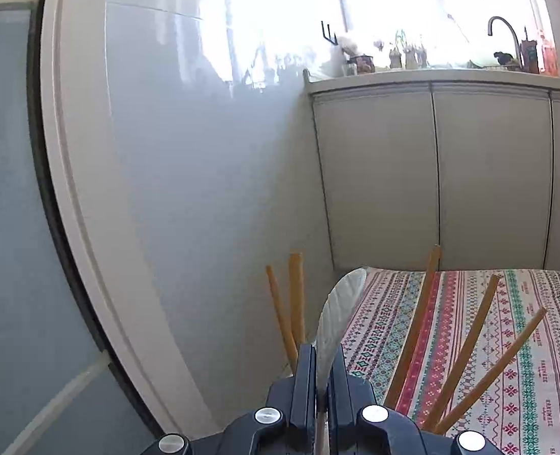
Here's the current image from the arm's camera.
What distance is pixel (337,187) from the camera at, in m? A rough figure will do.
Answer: Somewhere near 1.08 meters.
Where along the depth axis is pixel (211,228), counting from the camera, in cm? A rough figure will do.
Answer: Maybe 59 centimeters.
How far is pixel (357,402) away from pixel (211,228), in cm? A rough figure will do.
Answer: Somewhere around 54 centimeters.
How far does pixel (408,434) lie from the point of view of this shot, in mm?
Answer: Its depth is about 59 millimeters.
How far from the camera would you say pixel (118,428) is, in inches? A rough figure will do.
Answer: I'd estimate 10 inches.
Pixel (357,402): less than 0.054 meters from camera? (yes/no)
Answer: No.
